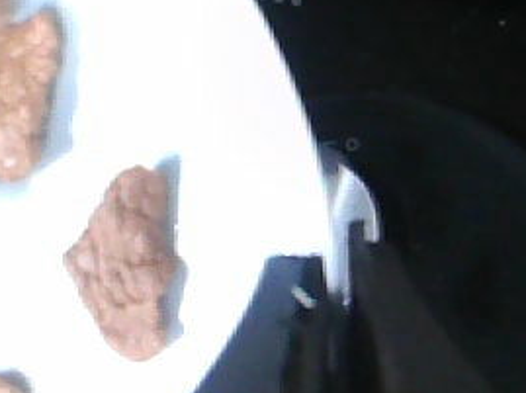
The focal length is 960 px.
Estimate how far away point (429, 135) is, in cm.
23.6
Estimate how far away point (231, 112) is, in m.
0.122
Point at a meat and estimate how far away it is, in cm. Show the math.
Position in the image: (124, 261)
Endpoints: (111, 186), (134, 358)
Size in the image = sqrt((134 - 111)^2 + (358 - 186)^2) = 174 px
True size ≈ 2.4 cm
Distance = focal length * true size / size in the image = 960 * 2.4 / 174 = 13.2 cm
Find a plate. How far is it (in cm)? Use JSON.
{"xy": [173, 83], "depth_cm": 12.9}
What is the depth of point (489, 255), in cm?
22.4
